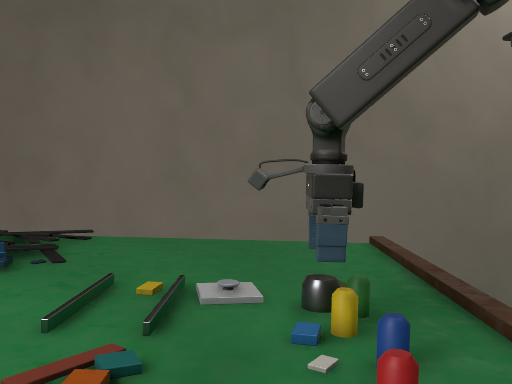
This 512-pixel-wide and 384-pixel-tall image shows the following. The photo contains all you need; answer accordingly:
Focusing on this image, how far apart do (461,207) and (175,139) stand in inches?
65.13

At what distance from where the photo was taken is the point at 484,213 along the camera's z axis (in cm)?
274.8

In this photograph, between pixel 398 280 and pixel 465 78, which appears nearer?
pixel 398 280

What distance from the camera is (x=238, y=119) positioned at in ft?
9.017

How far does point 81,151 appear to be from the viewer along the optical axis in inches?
109.12

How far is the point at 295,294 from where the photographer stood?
978 mm

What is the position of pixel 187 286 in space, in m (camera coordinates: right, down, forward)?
(-0.143, 0.198, 1.023)

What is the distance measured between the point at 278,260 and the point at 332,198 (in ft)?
2.367

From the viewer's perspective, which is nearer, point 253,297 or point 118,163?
point 253,297

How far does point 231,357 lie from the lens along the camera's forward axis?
0.643 meters

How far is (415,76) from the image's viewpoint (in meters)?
2.721

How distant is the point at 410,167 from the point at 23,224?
7.284 ft

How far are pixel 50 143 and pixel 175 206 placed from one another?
2.602 feet

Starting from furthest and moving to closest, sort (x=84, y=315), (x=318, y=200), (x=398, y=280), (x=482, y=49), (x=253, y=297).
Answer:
(x=482, y=49), (x=398, y=280), (x=253, y=297), (x=84, y=315), (x=318, y=200)

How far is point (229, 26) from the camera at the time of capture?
8.943 ft

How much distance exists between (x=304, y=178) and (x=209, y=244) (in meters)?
1.260

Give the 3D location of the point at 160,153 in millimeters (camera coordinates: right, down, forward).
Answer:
(-540, -218, 2764)

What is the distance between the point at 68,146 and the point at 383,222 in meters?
1.833

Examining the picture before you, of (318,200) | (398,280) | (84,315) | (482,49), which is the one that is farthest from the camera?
(482,49)

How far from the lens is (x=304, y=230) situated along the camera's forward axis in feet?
9.088

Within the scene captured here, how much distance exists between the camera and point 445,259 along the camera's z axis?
2764mm

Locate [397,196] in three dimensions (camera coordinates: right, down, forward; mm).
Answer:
(796, 25, 2753)

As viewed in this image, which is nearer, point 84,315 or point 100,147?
point 84,315
